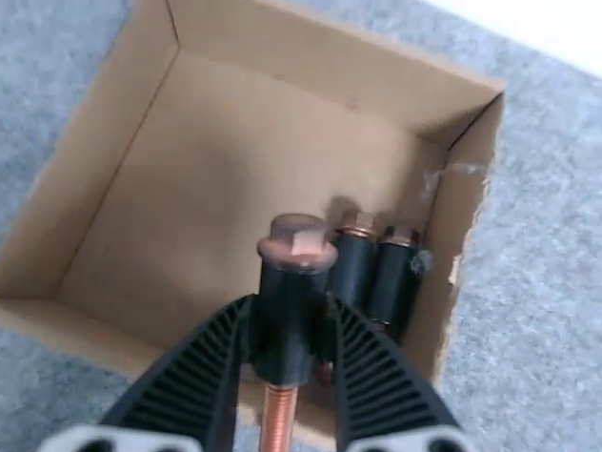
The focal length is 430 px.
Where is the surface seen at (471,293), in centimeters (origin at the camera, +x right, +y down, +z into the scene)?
(8.2, 3.2, 20.5)

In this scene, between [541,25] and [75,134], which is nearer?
[75,134]

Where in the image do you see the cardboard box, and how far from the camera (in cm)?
(100,179), 19.2 cm

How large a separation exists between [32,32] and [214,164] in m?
0.121

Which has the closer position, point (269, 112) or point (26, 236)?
point (26, 236)

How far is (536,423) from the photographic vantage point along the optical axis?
19.2cm

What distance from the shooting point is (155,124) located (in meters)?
0.214

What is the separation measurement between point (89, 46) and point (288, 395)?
8.08 inches

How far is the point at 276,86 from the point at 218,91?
3.0cm

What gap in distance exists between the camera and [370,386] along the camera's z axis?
9.2cm

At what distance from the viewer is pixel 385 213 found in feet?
0.691

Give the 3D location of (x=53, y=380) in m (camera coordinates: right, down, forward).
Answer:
(-0.105, 0.066, 0.186)

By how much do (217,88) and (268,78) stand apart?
0.026 m

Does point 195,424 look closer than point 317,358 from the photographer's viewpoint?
Yes

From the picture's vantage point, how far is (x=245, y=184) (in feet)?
0.692

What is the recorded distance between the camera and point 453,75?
174 mm

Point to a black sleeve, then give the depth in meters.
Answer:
(285, 301), 0.110 meters

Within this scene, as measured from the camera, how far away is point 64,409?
0.183m

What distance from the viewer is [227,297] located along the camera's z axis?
0.197 m

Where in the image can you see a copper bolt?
(296, 240)
